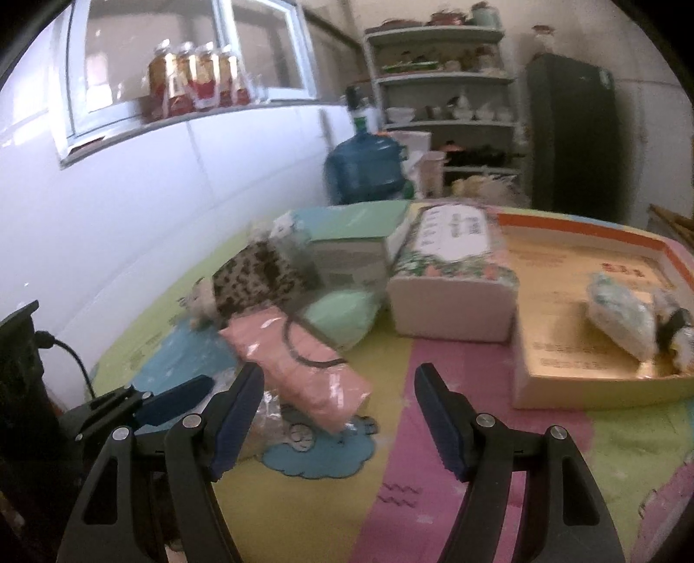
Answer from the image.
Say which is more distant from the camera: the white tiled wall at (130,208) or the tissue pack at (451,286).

Farther: the white tiled wall

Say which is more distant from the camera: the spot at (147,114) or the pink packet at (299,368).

Farther: the spot at (147,114)

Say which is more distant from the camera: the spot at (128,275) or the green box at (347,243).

Farther: the spot at (128,275)

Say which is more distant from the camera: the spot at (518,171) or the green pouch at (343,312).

Farther: the spot at (518,171)

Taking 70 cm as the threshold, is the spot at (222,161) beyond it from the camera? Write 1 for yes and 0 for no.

0

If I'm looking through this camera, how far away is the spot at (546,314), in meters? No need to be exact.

Roughly 0.17 m.

